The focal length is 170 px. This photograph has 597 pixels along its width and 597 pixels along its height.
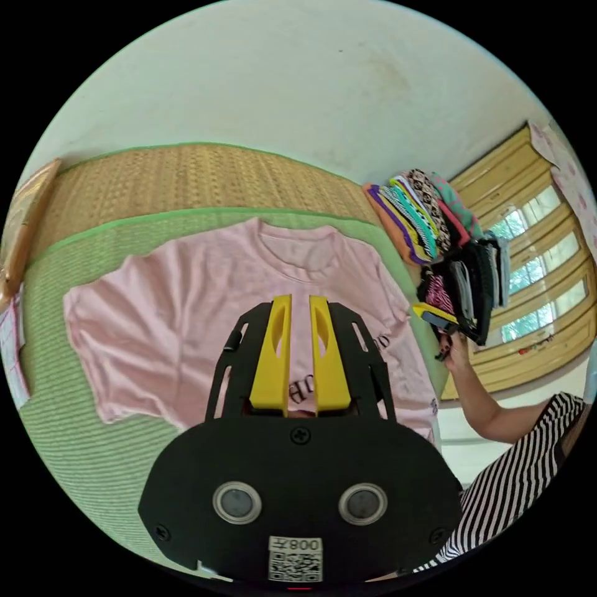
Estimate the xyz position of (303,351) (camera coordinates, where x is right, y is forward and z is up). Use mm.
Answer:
(4, 250, -68)

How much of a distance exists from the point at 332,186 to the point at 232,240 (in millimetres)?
436

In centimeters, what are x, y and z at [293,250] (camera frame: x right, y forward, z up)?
(-1.4, 30.4, 9.5)

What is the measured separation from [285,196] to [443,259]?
88.4 cm

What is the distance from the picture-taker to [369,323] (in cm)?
34.6

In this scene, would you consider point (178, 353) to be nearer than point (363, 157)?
Yes

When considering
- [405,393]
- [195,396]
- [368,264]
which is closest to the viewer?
[195,396]

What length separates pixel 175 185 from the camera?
220 millimetres

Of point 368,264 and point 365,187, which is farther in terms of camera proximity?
point 365,187

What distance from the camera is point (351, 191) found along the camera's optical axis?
0.575 m

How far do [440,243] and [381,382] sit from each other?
0.680 metres

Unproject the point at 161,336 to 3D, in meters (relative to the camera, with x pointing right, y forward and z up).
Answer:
(-0.157, 0.158, -0.037)

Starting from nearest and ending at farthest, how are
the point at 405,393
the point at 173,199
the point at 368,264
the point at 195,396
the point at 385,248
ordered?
the point at 195,396
the point at 173,199
the point at 405,393
the point at 368,264
the point at 385,248

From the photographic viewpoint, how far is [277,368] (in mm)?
74

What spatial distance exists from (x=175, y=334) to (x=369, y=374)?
19.9 centimetres

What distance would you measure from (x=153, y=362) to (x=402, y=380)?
0.452 metres

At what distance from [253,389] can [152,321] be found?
6.89 inches

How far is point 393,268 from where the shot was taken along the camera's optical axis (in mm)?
510

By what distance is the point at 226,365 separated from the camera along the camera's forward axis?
0.244 ft

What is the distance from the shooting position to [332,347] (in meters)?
0.084

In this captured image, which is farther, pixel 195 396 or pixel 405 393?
pixel 405 393

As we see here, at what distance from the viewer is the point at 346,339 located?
8.8cm

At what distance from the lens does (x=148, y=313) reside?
0.506 ft
